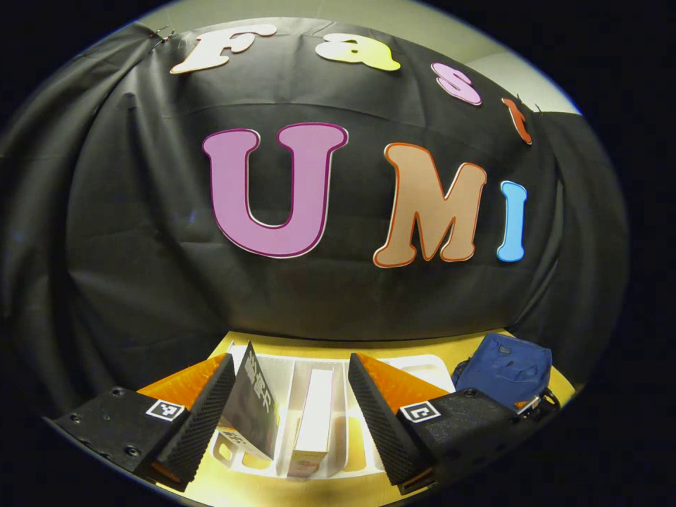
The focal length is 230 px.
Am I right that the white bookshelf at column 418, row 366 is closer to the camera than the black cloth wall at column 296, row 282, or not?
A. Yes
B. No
A.

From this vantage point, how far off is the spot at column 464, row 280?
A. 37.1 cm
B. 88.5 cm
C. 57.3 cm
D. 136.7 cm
C.

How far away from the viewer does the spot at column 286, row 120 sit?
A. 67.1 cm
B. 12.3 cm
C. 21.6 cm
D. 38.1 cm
D.

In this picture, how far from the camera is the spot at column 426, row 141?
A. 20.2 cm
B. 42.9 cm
B.

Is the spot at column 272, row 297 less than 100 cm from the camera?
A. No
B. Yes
B.

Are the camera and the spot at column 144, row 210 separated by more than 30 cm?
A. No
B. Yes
B.

